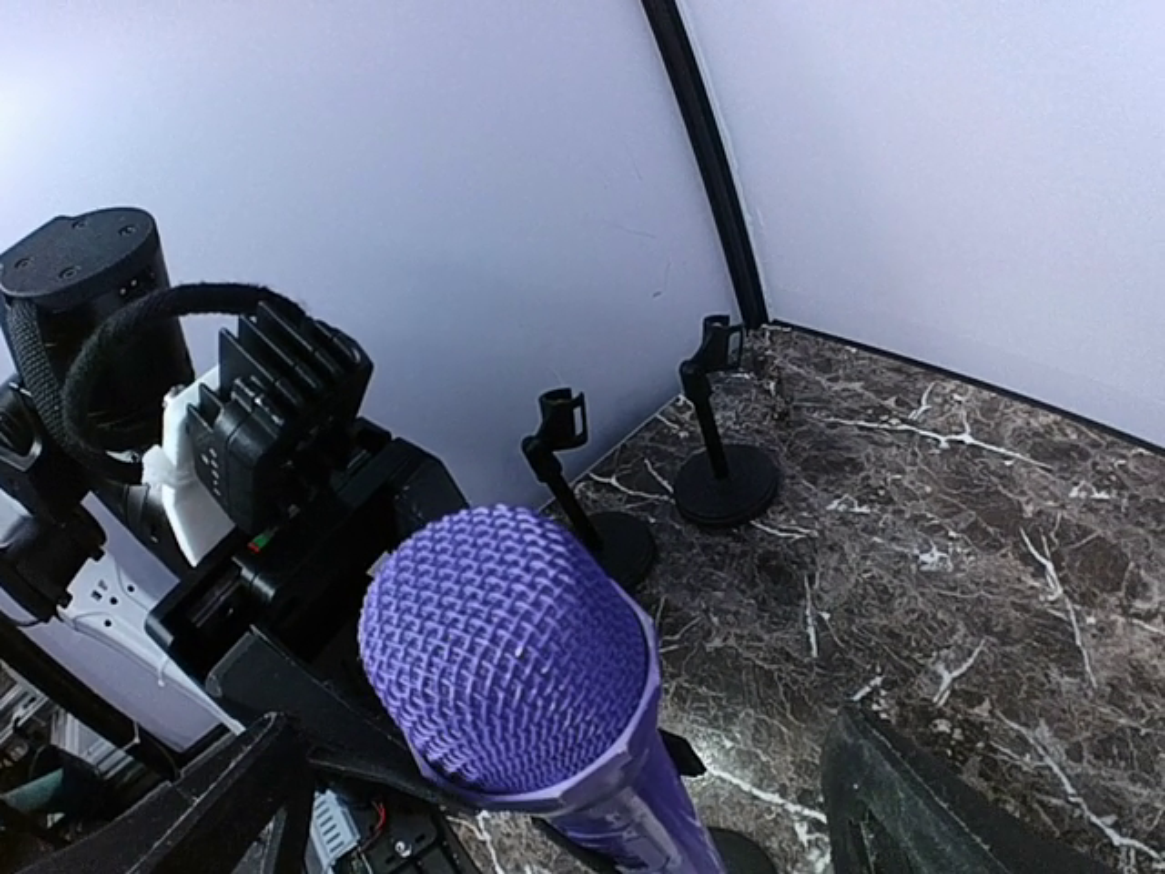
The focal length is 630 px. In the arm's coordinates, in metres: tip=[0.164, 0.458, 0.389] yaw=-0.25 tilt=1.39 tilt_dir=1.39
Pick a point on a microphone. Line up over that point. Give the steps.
Microphone: at (512, 663)
Going straight down, the gripper lands at: (567, 755)
Gap right in the image: about 0.000 m
Gap up in the image: about 0.004 m
Image right, in the arm's axes = (cos(yaw), sin(yaw)) = (cos(-0.25), sin(-0.25)) = (0.969, -0.247)
Image up, in the arm's axes = (-sin(yaw), cos(yaw)) = (0.247, 0.969)
Move = gap right * image right + gap up * image up = 0.000 * (0.969, -0.247) + 0.004 * (0.247, 0.969) = (0.001, 0.004) m
New position = tip + move = (0.164, 0.458) + (0.001, 0.004) = (0.165, 0.462) m
Length of the move = sqrt(0.001^2 + 0.004^2) = 0.004 m
Lined up to begin with (within 0.02 m)? 0.004 < 0.02, so yes
